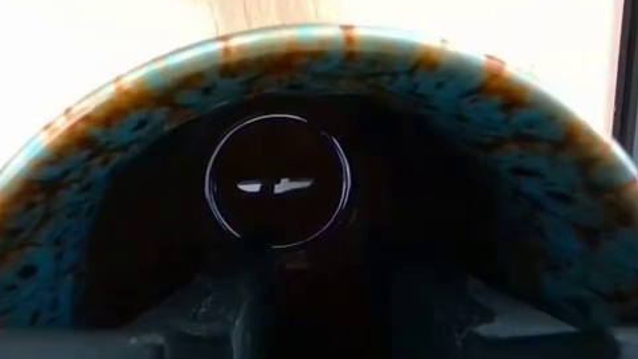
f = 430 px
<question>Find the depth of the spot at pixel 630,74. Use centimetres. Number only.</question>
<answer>32.6</answer>
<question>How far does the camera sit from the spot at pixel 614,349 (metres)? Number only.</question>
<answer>0.039</answer>
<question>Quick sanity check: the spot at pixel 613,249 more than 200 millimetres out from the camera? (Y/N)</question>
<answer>N</answer>
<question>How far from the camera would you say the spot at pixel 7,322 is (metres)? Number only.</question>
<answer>0.063</answer>
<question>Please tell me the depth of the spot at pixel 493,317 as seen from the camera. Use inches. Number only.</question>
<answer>2.5</answer>
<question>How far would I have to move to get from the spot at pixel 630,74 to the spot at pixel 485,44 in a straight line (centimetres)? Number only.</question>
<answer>11.3</answer>
